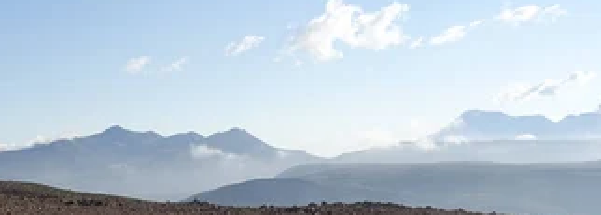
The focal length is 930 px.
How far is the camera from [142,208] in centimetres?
3278

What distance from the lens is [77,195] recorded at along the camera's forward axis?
156ft

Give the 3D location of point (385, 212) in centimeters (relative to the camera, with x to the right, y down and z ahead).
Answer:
(292, 360, 3213)

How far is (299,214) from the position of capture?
31.3 m

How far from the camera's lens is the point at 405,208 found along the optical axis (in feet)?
112

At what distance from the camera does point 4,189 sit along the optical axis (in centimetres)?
4223

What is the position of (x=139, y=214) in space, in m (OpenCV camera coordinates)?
(-5.20, 3.43, 29.84)

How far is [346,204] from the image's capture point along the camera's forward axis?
3541 cm

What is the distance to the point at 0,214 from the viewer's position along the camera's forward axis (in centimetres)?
2707

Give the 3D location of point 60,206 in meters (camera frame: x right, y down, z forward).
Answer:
(-8.21, 3.39, 31.63)

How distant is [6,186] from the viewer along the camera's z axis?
44.2 meters

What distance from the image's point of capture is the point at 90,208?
31621 mm
